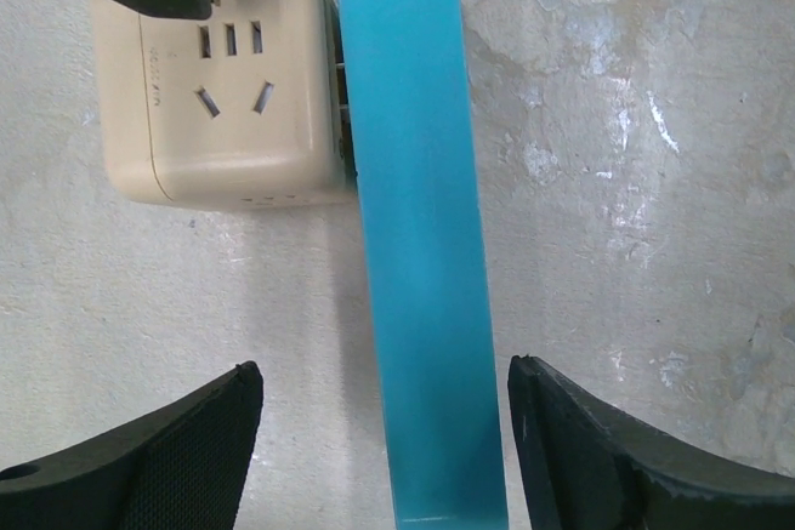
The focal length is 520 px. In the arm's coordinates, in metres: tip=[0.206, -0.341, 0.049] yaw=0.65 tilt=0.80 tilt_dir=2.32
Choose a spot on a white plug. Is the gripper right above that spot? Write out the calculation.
White plug: at (225, 125)
Going straight down, the gripper lands at: (392, 366)
Gap right in the image: about -0.038 m
Gap up in the image: about 0.061 m
Image right, in the arm's axes = (cos(yaw), sin(yaw)) = (cos(0.65), sin(0.65)) = (0.796, 0.605)
Image up, in the arm's axes = (-sin(yaw), cos(yaw)) = (-0.605, 0.796)
Move = gap right * image right + gap up * image up = -0.038 * (0.796, 0.605) + 0.061 * (-0.605, 0.796) = (-0.067, 0.026) m
New position = tip + move = (0.206, -0.341) + (-0.067, 0.026) = (0.139, -0.315) m
Length of the move = sqrt((-0.067)^2 + 0.026^2) = 0.072 m
Lined up (within 0.02 m)? 0.072 >= 0.02, so no
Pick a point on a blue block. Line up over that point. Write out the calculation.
Blue block: at (399, 18)
Going straight down, the gripper lands at: (392, 366)
Gap right in the image: about 0.004 m
Gap up in the image: about 0.089 m
Image right, in the arm's axes = (cos(yaw), sin(yaw)) = (cos(0.65), sin(0.65)) = (0.796, 0.605)
Image up, in the arm's axes = (-sin(yaw), cos(yaw)) = (-0.605, 0.796)
Move = gap right * image right + gap up * image up = 0.004 * (0.796, 0.605) + 0.089 * (-0.605, 0.796) = (-0.051, 0.073) m
New position = tip + move = (0.206, -0.341) + (-0.051, 0.073) = (0.155, -0.268) m
Length of the move = sqrt((-0.051)^2 + 0.073^2) = 0.089 m
Already lined up (within 0.02 m)? 0.089 >= 0.02, so no
